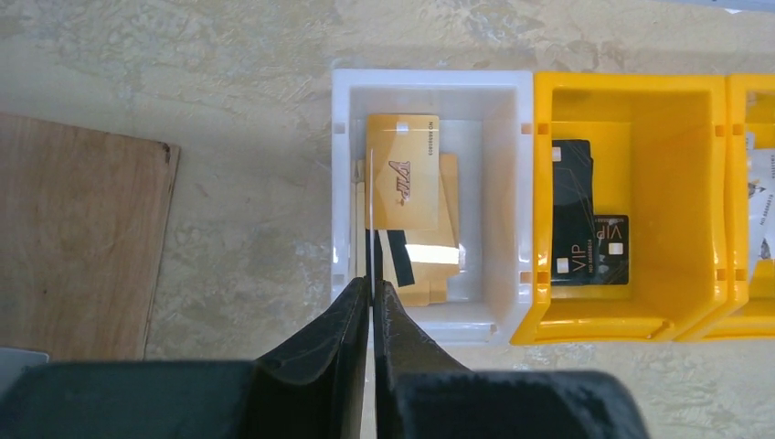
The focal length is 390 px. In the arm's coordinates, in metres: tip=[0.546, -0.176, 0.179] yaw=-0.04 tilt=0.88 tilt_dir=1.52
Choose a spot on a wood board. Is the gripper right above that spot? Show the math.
Wood board: at (87, 178)
Going straight down, the gripper lands at: (376, 262)
Offset right in the picture: about -0.218 m
Offset up in the picture: about 0.060 m
Picture right, in the arm's axes = (cos(yaw), sin(yaw)) = (cos(-0.04), sin(-0.04)) = (0.999, -0.040)
Picture up, in the arm's axes = (-sin(yaw), cos(yaw)) = (0.040, 0.999)
Move = offset right * picture right + offset up * picture up = -0.218 * (0.999, -0.040) + 0.060 * (0.040, 0.999) = (-0.215, 0.069) m
Goal = tip + move = (0.546, -0.176) + (-0.215, 0.069) = (0.331, -0.107) m
Distance to move = sqrt((-0.215)^2 + 0.069^2) = 0.226 m
Lined up (within 0.02 m)? 0.226 >= 0.02, so no
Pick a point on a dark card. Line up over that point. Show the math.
Dark card: at (574, 256)
Going straight down, the gripper lands at: (376, 262)
Offset right in the picture: about 0.149 m
Offset up in the picture: about 0.006 m
Picture right, in the arm's axes = (cos(yaw), sin(yaw)) = (cos(-0.04), sin(-0.04)) = (0.999, -0.040)
Picture up, in the arm's axes = (-sin(yaw), cos(yaw)) = (0.040, 0.999)
Move = offset right * picture right + offset up * picture up = 0.149 * (0.999, -0.040) + 0.006 * (0.040, 0.999) = (0.149, 0.000) m
Goal = tip + move = (0.546, -0.176) + (0.149, 0.000) = (0.695, -0.176) m
Distance to move = sqrt(0.149^2 + 0.000^2) = 0.149 m
Lined up before moving (within 0.02 m)? 0.149 >= 0.02, so no
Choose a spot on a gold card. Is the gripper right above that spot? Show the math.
Gold card: at (402, 136)
Going straight down, the gripper lands at: (376, 262)
Offset right in the picture: about 0.018 m
Offset up in the picture: about 0.094 m
Picture right, in the arm's axes = (cos(yaw), sin(yaw)) = (cos(-0.04), sin(-0.04)) = (0.999, -0.040)
Picture up, in the arm's axes = (-sin(yaw), cos(yaw)) = (0.040, 0.999)
Move = offset right * picture right + offset up * picture up = 0.018 * (0.999, -0.040) + 0.094 * (0.040, 0.999) = (0.022, 0.093) m
Goal = tip + move = (0.546, -0.176) + (0.022, 0.093) = (0.568, -0.083) m
Distance to move = sqrt(0.022^2 + 0.093^2) = 0.096 m
Lined up (within 0.02 m)? 0.096 >= 0.02, so no
